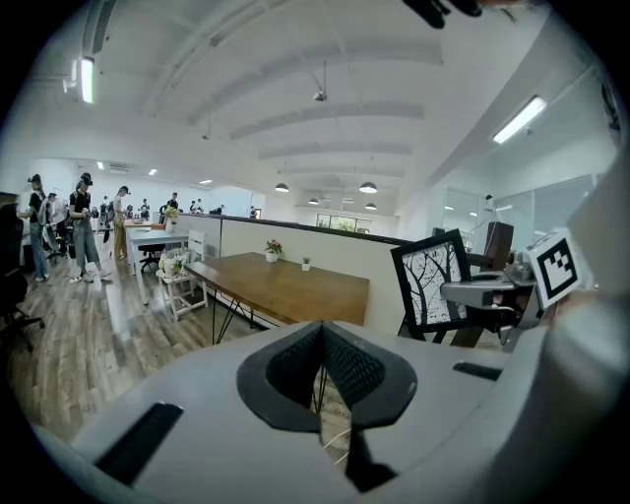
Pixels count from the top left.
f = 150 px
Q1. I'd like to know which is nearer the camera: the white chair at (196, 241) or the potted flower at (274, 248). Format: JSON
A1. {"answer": "potted flower"}

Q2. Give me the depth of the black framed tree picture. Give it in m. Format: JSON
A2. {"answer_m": 0.206}

